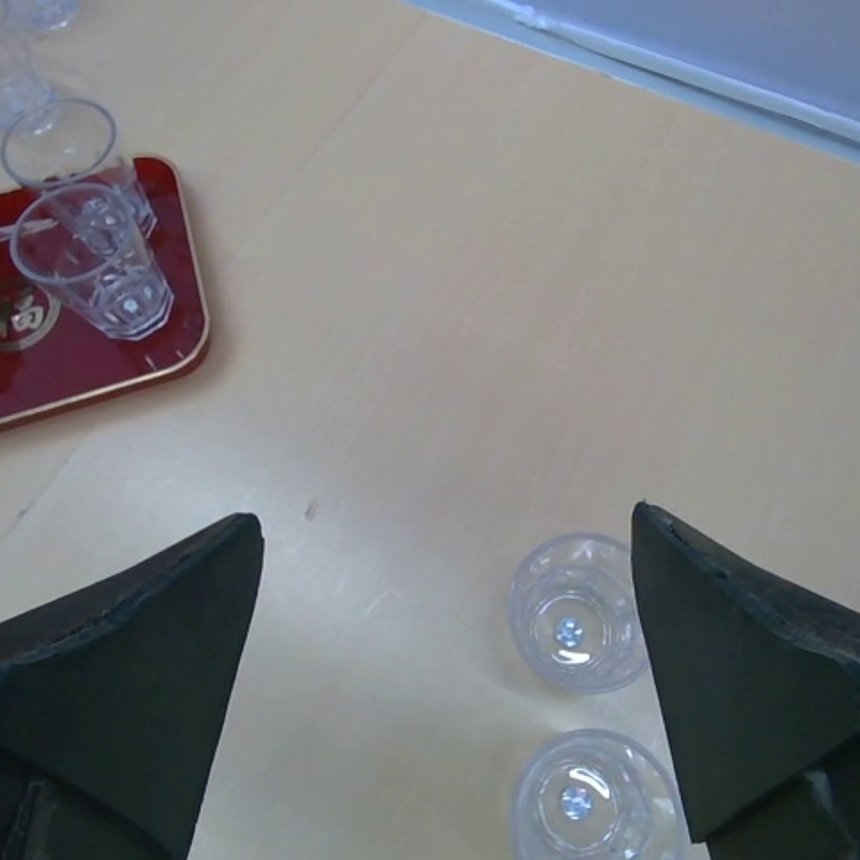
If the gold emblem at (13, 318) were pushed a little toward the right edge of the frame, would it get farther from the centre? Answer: no
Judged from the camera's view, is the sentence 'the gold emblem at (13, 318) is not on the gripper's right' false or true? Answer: true
